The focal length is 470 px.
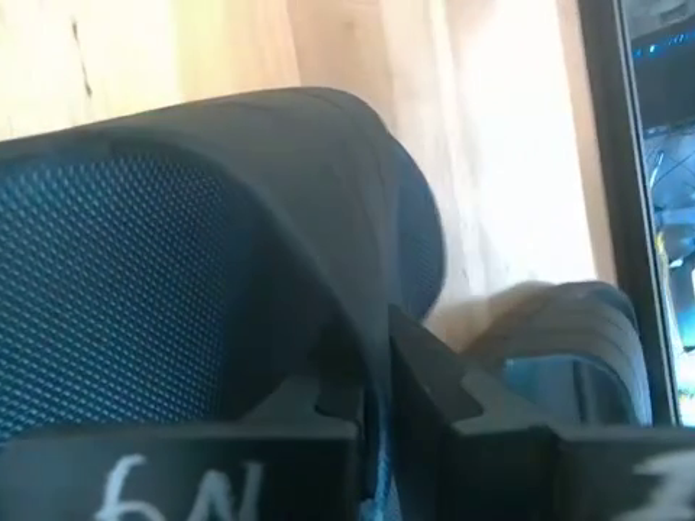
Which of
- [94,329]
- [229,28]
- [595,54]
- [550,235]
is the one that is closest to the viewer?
[94,329]

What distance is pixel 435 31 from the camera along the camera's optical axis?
222 mm

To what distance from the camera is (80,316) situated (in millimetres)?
92

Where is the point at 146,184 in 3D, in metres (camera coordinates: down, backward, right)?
(-0.016, -0.097, -0.043)

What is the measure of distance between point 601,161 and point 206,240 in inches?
12.09

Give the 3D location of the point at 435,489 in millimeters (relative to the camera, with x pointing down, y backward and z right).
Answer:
(31, -65, 12)

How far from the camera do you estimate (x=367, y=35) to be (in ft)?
0.635

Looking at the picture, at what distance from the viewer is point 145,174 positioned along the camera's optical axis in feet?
0.317

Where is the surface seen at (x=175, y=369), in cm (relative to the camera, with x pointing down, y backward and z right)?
(2.5, -10.3, -3.9)

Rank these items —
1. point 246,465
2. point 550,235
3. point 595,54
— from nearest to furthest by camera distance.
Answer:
point 246,465 < point 550,235 < point 595,54

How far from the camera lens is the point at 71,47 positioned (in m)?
0.122

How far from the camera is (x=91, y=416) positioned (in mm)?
94

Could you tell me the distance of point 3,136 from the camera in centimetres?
11.1

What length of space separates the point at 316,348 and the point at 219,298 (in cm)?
3.5

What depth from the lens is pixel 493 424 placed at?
0.057 meters

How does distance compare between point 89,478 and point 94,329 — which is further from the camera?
point 94,329

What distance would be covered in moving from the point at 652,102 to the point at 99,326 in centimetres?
304.2

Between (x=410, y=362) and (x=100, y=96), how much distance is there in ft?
0.370

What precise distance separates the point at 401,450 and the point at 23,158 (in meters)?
0.090

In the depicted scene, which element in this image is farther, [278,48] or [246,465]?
[278,48]

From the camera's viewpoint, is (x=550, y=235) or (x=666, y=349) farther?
(x=666, y=349)

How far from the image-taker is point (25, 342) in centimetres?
8.7

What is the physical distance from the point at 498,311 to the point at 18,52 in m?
0.218
